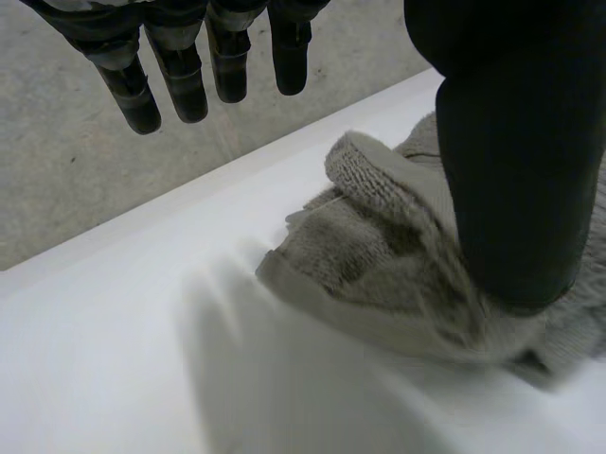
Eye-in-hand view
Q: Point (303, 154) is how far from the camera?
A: about 49.4 cm
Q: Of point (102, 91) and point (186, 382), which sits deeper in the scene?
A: point (102, 91)
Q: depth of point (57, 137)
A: about 51.6 cm
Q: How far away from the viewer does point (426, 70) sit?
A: about 75.3 cm
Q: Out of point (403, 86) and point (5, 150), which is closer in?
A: point (5, 150)
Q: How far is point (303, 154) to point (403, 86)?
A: about 32.1 cm
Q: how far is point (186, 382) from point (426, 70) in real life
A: about 75.5 cm
